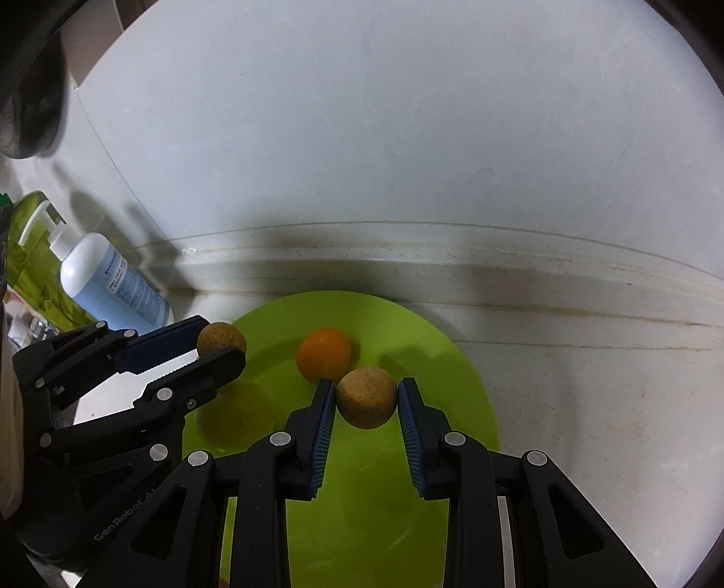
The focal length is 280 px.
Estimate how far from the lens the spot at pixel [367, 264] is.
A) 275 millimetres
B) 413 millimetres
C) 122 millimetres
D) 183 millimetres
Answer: D
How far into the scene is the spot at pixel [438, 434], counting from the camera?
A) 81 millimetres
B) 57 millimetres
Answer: A
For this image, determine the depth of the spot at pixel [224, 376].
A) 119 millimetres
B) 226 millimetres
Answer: A
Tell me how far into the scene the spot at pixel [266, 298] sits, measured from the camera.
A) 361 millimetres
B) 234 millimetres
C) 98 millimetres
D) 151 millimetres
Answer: B
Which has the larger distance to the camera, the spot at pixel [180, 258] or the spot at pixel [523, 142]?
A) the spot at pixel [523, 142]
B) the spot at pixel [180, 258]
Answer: B
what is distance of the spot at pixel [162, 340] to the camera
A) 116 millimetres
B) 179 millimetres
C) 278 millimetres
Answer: A
